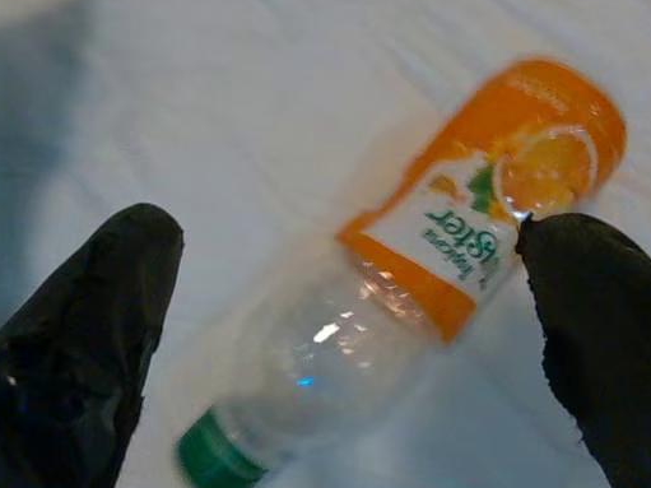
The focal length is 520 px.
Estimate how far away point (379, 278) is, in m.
0.157
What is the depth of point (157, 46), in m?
0.266
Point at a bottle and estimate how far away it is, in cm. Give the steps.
Pixel: (334, 345)
Opposite edges: (339, 233), (451, 341)
Size in the image = sqrt((451 - 339)**2 + (341 - 233)**2) = 156 px
Actual size ~ 4.8 cm
Distance from the camera = focal length * actual size / size in the image = 520 * 4.8 / 156 = 16.0 cm
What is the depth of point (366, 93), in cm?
24.0
